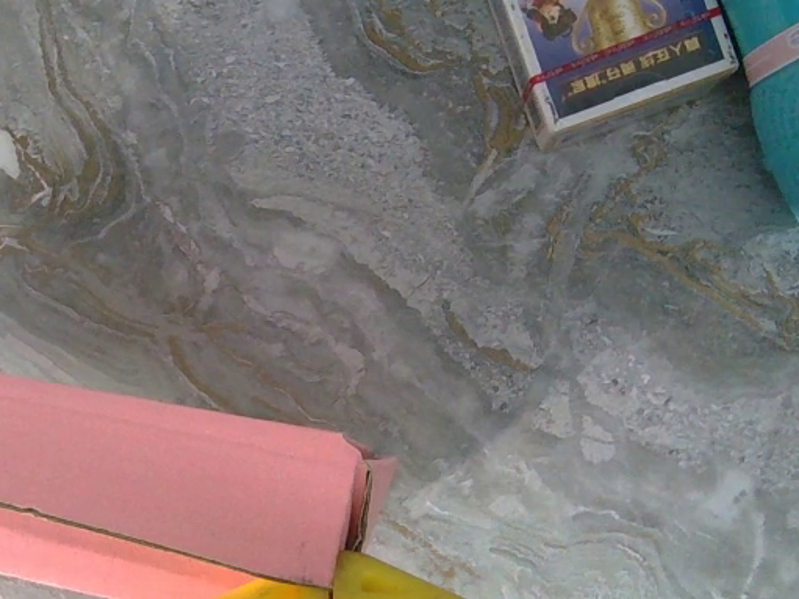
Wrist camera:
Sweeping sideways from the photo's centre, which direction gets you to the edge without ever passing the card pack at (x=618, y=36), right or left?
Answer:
left
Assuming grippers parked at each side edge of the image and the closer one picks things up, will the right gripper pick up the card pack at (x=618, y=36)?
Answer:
yes
